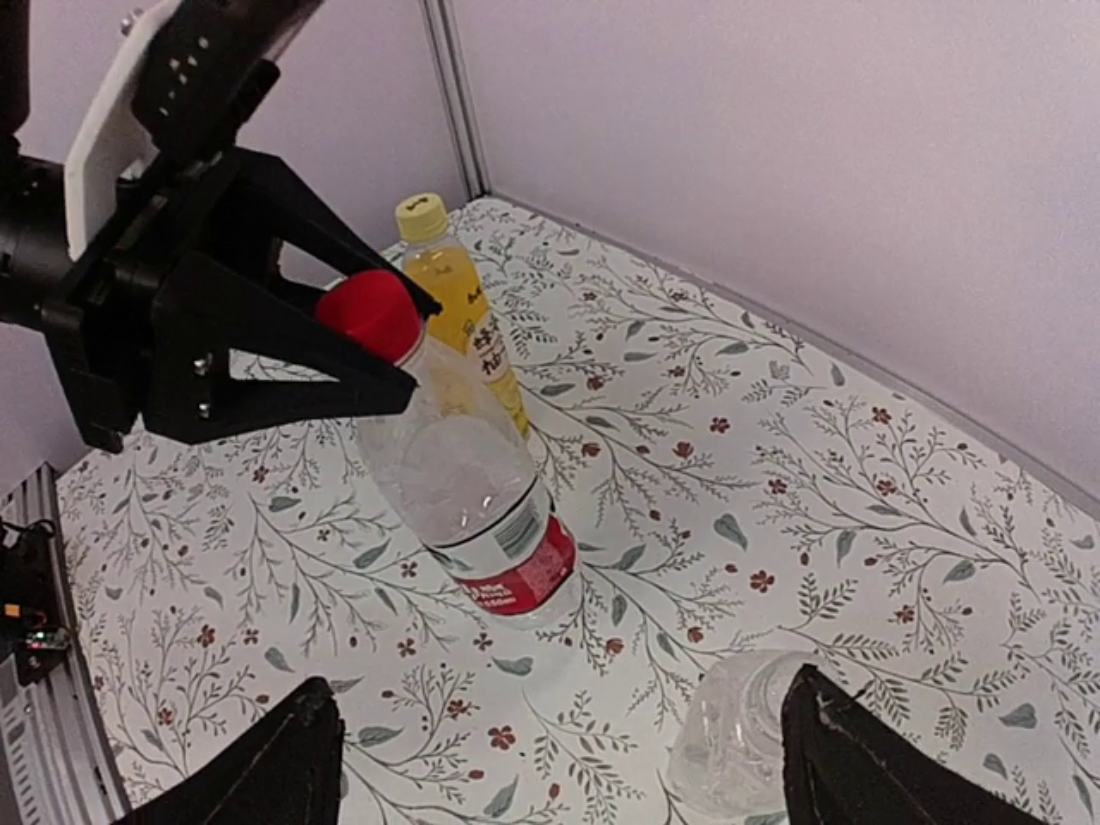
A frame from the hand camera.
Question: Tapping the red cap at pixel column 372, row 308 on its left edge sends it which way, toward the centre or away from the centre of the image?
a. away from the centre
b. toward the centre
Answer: b

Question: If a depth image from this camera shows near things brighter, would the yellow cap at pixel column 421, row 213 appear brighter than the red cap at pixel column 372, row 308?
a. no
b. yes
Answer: a

